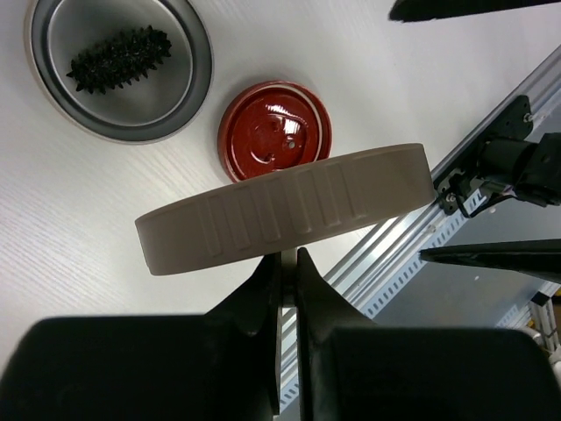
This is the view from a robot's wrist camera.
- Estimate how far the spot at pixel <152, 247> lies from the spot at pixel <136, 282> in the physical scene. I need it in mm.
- Roughly 256 mm.
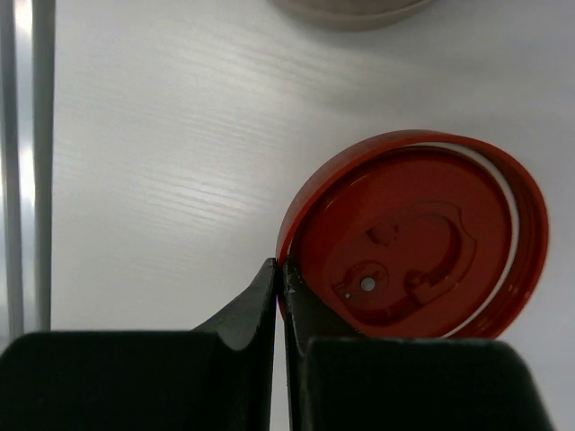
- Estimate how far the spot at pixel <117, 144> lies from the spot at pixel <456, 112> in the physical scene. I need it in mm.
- Roughly 173 mm.
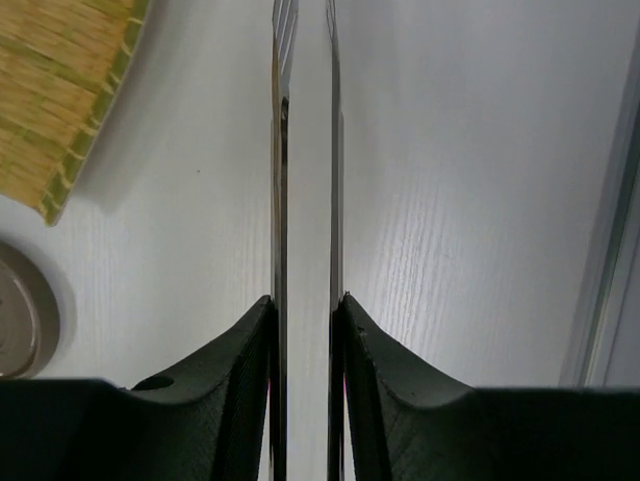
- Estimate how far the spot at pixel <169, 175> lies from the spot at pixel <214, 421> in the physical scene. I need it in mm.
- Roughly 228 mm.
